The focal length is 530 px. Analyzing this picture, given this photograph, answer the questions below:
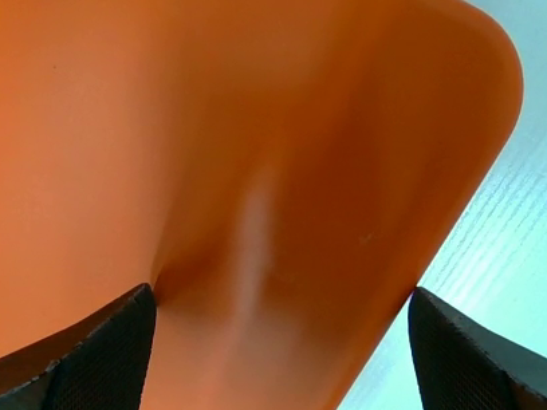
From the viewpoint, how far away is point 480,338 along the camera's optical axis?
0.332ft

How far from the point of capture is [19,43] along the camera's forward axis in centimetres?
13.8

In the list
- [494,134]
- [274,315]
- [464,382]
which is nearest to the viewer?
[464,382]

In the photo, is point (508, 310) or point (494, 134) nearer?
point (494, 134)

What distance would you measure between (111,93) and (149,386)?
0.087 m

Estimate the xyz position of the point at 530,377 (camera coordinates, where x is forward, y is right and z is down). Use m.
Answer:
(0.082, 0.041, 0.028)

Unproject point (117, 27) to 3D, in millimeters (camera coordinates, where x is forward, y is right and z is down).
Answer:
(131, -38, -43)

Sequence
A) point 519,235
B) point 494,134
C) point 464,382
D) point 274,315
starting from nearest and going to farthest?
1. point 464,382
2. point 494,134
3. point 274,315
4. point 519,235

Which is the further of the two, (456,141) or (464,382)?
(456,141)

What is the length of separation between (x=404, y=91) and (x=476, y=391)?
0.067 meters

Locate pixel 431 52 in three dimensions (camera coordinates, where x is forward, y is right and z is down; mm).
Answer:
(119, 36, -34)

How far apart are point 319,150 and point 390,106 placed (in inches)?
0.78

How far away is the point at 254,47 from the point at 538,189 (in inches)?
4.79

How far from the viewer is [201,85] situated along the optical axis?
5.13 inches

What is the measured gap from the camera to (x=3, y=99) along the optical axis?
143mm

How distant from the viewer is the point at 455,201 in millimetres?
127

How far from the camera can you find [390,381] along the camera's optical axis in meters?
0.218

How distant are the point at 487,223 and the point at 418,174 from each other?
82 mm

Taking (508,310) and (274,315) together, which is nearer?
(274,315)

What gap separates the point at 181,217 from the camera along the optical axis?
141 mm

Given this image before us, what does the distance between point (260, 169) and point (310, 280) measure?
1.27 inches

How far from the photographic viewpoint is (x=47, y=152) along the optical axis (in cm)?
14.4

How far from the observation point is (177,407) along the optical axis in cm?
15.9
